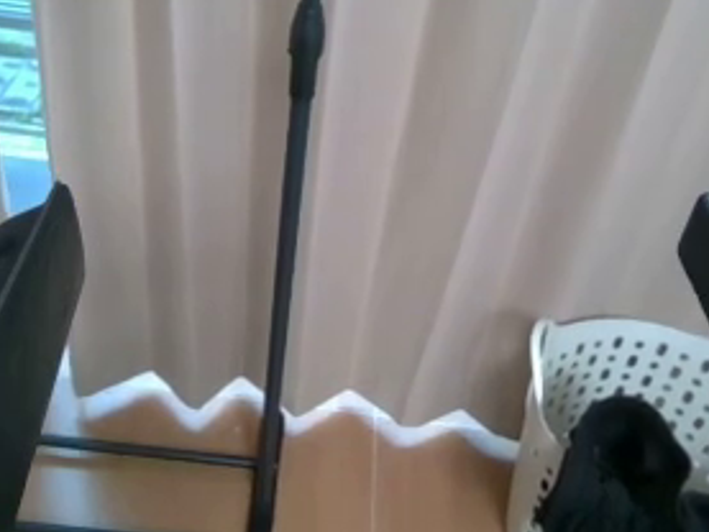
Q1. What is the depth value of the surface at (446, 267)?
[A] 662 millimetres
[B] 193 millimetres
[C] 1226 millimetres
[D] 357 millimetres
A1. C

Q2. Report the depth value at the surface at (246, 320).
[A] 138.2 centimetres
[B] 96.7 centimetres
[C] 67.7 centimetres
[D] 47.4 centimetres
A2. A

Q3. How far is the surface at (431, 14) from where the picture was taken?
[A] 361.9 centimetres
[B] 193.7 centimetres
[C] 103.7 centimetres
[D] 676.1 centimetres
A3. C

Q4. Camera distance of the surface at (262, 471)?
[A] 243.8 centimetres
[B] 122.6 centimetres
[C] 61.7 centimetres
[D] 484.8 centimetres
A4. B

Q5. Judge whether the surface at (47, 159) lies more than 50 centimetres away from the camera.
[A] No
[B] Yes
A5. B

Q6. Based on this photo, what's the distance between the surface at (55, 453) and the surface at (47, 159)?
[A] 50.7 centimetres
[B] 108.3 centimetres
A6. A

